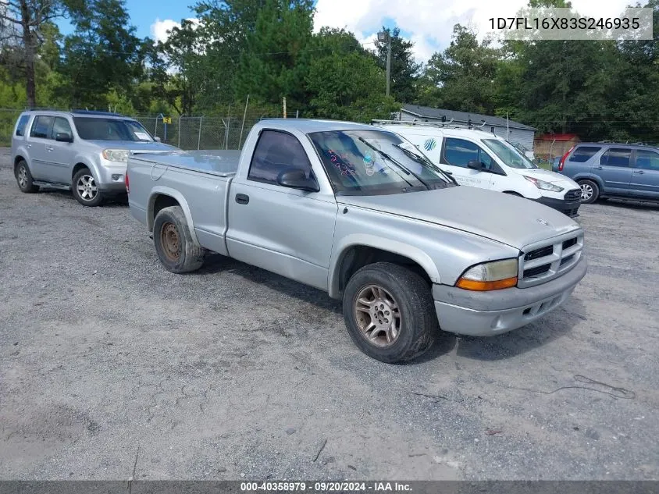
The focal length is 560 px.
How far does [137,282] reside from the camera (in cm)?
618

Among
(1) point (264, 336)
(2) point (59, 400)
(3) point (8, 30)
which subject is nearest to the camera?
(2) point (59, 400)

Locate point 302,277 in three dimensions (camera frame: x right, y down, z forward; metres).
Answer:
(-0.23, 0.27, 4.84)

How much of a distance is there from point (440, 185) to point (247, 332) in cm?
225

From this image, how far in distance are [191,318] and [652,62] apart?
51.2 meters

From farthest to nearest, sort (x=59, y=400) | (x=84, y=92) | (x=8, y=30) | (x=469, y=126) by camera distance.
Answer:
(x=84, y=92), (x=8, y=30), (x=469, y=126), (x=59, y=400)

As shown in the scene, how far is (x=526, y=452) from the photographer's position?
3.22 m

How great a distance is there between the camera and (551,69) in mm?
47548

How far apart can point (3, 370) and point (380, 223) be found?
2986 millimetres

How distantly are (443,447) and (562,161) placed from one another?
1432 cm

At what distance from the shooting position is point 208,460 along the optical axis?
122 inches

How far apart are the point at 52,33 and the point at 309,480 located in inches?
1956

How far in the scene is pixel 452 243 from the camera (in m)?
3.83

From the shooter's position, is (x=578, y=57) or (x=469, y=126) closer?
(x=469, y=126)

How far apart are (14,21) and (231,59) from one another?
1994cm

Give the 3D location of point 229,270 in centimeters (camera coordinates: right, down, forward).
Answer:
(-121, 28, 670)

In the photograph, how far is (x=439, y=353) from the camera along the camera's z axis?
4.52 meters

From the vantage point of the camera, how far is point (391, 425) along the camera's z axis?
3467 mm

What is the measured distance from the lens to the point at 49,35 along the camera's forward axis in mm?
42139

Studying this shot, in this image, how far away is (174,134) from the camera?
91.5 ft

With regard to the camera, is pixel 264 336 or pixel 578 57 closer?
pixel 264 336

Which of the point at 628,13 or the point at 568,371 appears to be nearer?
the point at 568,371

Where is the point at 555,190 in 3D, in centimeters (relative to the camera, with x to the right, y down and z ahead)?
(414, -104, 1017)
